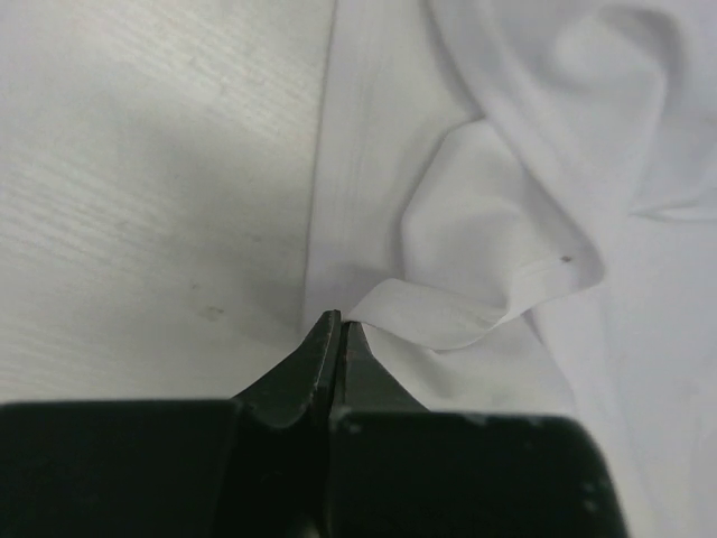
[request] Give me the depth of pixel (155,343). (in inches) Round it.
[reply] 7 in
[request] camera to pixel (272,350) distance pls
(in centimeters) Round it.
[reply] 18 cm
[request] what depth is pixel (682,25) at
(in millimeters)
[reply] 158 mm
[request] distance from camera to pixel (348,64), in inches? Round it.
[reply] 6 in
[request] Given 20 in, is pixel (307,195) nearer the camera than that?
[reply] Yes
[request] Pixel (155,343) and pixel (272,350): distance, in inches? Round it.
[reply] 2 in
